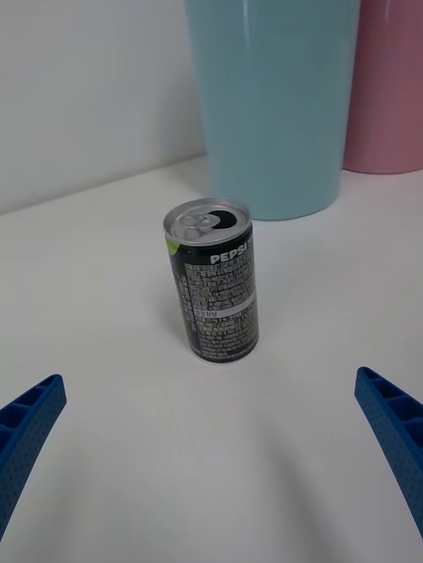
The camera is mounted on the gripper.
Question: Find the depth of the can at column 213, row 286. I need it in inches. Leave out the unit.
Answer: 9.0

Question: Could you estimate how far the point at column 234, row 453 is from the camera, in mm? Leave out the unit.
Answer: 220

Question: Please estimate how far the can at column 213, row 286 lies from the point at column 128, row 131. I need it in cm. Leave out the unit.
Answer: 36.3

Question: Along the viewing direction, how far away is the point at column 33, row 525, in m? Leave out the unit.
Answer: 0.202

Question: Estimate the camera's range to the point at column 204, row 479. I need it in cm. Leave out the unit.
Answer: 21.0

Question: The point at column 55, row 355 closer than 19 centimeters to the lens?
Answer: no

